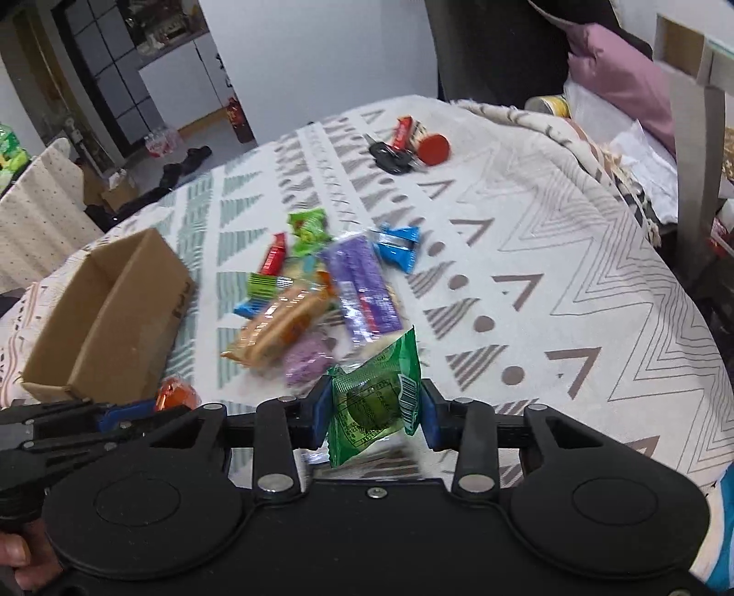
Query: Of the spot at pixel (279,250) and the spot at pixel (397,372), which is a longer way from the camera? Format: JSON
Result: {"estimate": "spot at pixel (279,250)"}
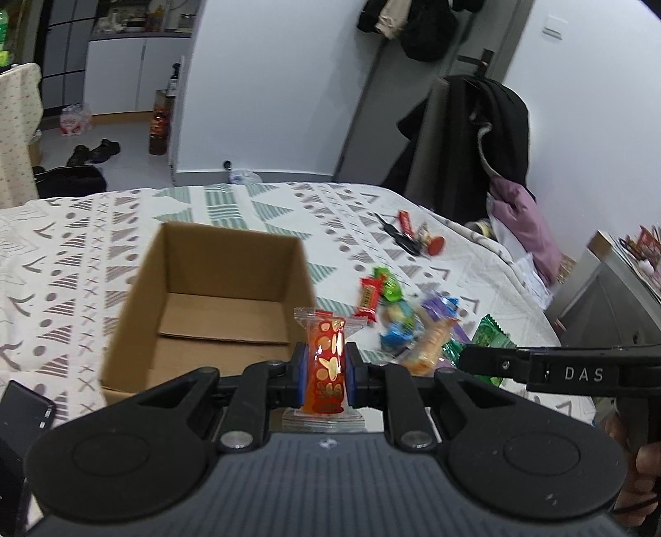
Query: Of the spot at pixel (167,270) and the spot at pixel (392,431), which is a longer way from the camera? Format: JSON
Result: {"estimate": "spot at pixel (167,270)"}
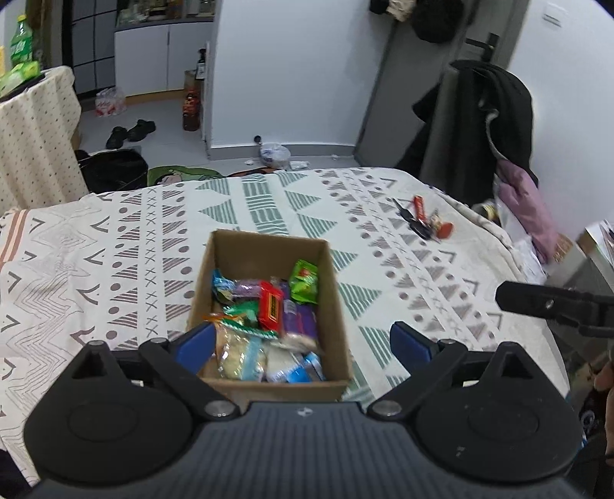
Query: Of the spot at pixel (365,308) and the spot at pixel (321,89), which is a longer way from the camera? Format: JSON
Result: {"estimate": "spot at pixel (321,89)"}
